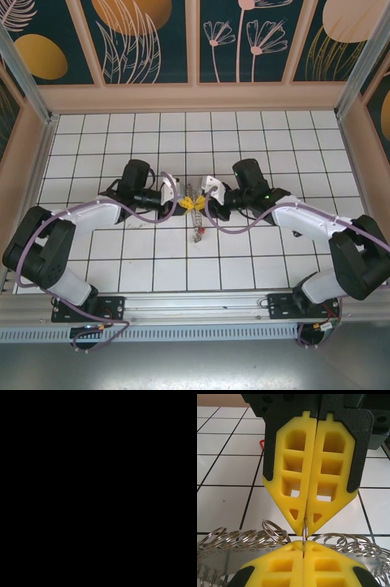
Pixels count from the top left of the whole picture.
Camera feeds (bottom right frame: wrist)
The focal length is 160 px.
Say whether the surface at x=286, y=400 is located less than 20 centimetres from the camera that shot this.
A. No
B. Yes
B
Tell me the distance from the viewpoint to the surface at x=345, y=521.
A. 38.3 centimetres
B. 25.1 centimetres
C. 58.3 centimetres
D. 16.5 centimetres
B
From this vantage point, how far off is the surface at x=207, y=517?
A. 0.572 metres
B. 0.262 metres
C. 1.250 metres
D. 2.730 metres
B
